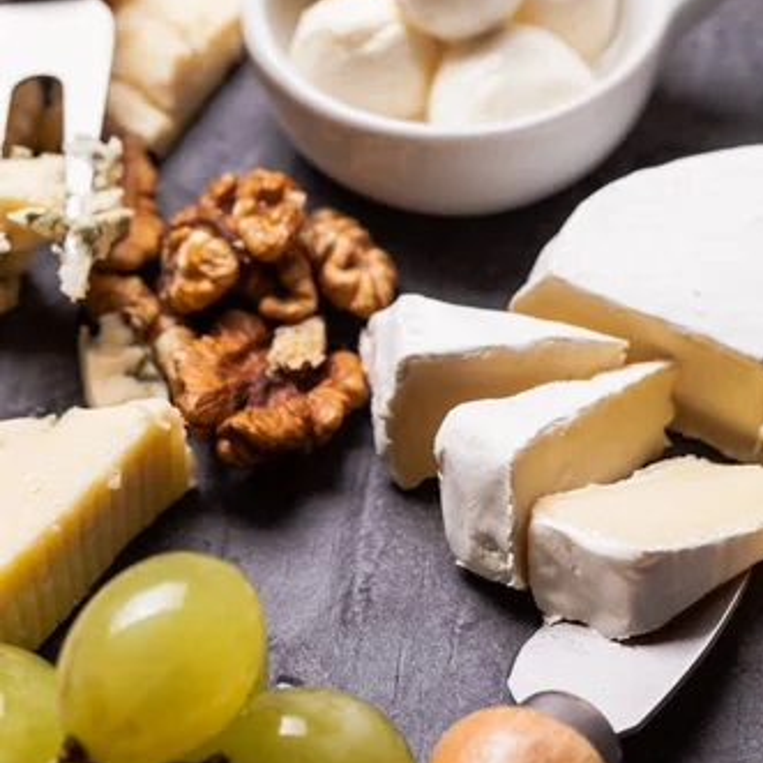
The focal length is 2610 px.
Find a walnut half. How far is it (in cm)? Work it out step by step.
Position in the image: (293, 413)
Endpoints: (217, 452), (363, 374)
Size in the image = √((363 − 217)² + (452 − 374)²) = 166 px
Physical size ≈ 2.6 cm
Depth = focal length × physical size / size in the image = 2610 × 2.6 / 166 = 40.9 cm
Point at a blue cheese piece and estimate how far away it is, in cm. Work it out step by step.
Position in the image: (118, 365)
Endpoints: (86, 326), (144, 399)
Size in the image = √((144 − 86)² + (399 − 326)²) = 93 px
Physical size ≈ 1.5 cm
Depth = focal length × physical size / size in the image = 2610 × 1.5 / 93 = 42.1 cm
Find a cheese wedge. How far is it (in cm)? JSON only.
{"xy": [655, 540], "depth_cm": 37.5}
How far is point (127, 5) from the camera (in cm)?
46.2
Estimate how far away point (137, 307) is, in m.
0.422
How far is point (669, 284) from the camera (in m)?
0.400
